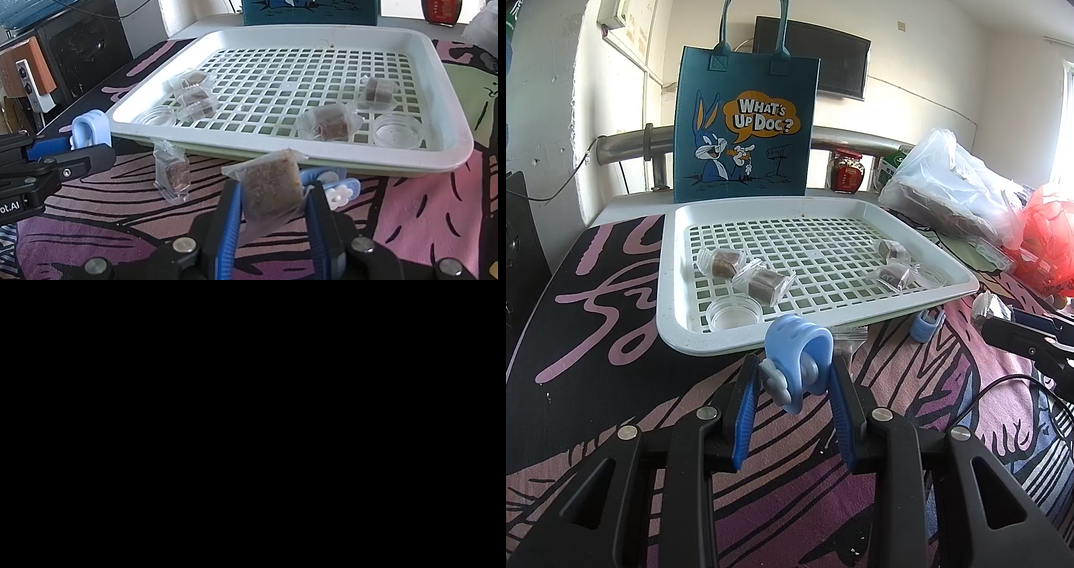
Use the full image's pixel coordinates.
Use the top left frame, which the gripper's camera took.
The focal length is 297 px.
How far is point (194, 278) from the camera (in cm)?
7.0
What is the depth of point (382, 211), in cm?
17.8
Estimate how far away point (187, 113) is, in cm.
25.8
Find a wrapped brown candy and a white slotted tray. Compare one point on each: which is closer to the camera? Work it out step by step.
Wrapped brown candy: at (270, 194), depth ≈ 11.9 cm
White slotted tray: at (427, 49), depth ≈ 29.9 cm
Comparison: 11.9 < 29.9
Closer: wrapped brown candy
